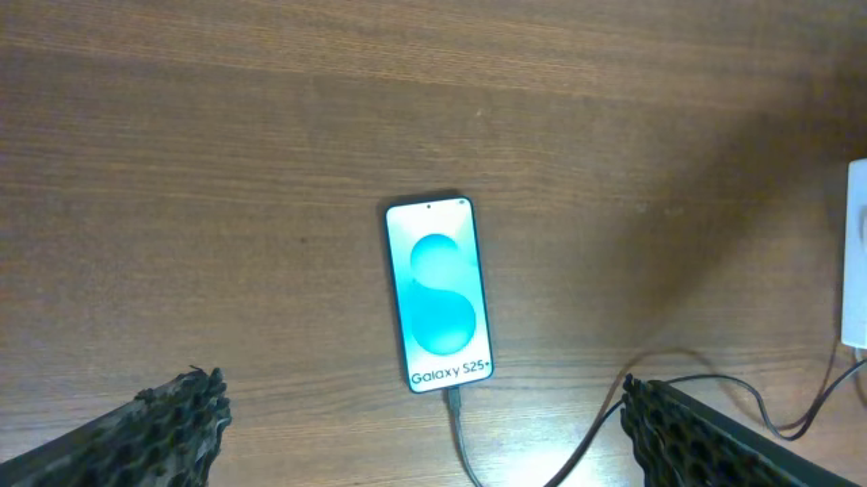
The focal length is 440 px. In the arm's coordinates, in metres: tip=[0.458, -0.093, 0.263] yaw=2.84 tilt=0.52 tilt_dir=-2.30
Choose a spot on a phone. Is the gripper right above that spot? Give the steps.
Phone: pixel (428, 225)
Going straight down, the gripper lands at: (354, 290)
Offset right in the picture ≈ 0.059 m
Offset up in the picture ≈ 0.054 m
Picture right, in the arm's axes = (cos(yaw), sin(yaw)) = (cos(2.84), sin(2.84)) = (-0.955, 0.297)
Picture up, in the arm's axes = (-sin(yaw), cos(yaw)) = (-0.297, -0.955)
Move = offset right · picture right + offset up · picture up = 0.059 · (-0.955, 0.297) + 0.054 · (-0.297, -0.955) = (-0.072, -0.034) m
Target = tip + move = (0.458, -0.093) + (-0.072, -0.034) = (0.386, -0.127) m
Length of the move = √((-0.072)² + (-0.034)²) = 0.080 m
Lined up (within 0.02 m)? 0.080 ≥ 0.02, so no
